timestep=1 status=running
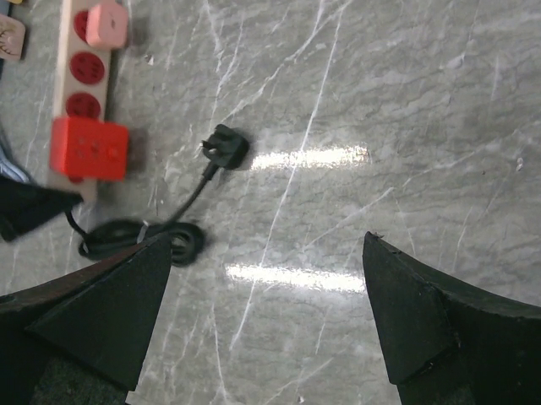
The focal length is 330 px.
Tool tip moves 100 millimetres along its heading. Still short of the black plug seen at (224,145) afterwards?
yes
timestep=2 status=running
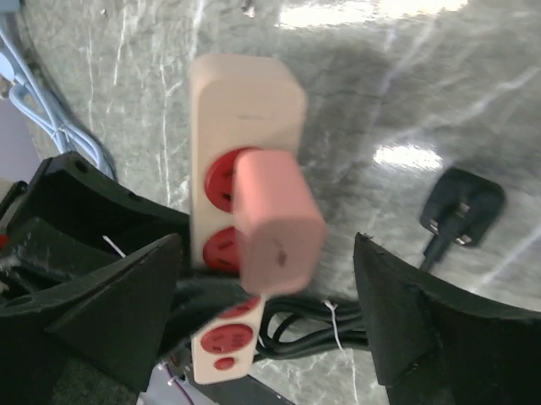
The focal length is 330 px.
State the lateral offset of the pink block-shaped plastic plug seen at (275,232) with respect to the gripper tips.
5 millimetres to the right
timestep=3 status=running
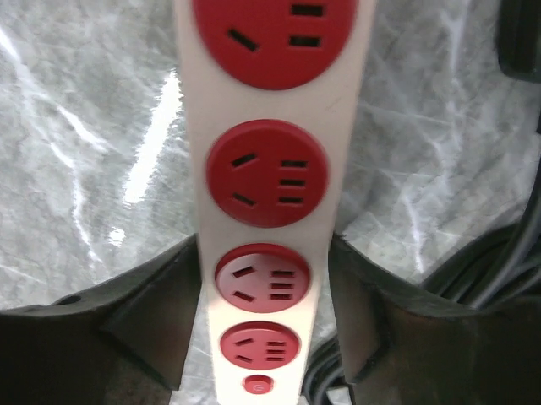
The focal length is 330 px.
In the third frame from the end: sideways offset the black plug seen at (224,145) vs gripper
43 millimetres to the left
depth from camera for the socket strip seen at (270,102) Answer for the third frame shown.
85 millimetres
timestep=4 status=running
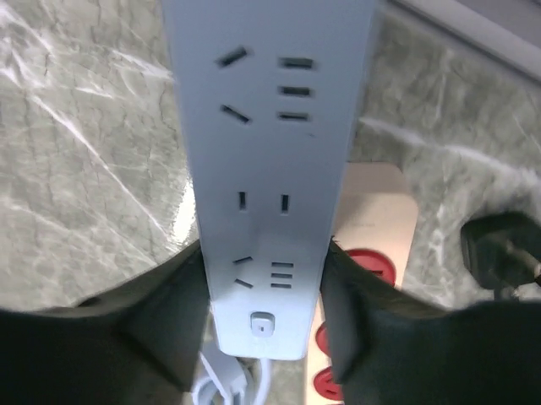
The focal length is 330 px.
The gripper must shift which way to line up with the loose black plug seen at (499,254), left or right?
right
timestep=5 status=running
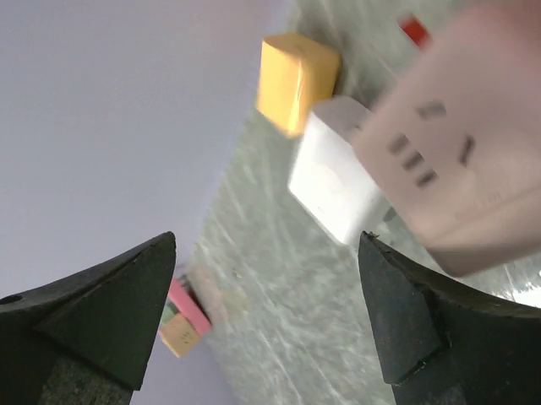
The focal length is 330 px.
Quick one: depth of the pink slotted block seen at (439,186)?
96 millimetres
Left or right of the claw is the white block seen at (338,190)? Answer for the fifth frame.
right
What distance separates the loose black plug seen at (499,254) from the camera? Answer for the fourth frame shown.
168 millimetres
